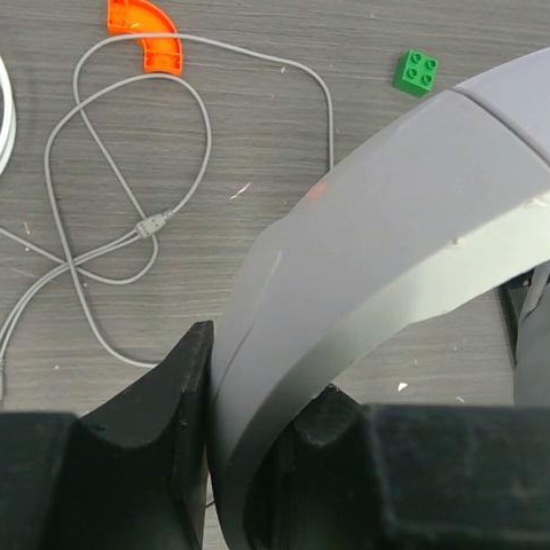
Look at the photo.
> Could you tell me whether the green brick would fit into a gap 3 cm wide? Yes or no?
No.
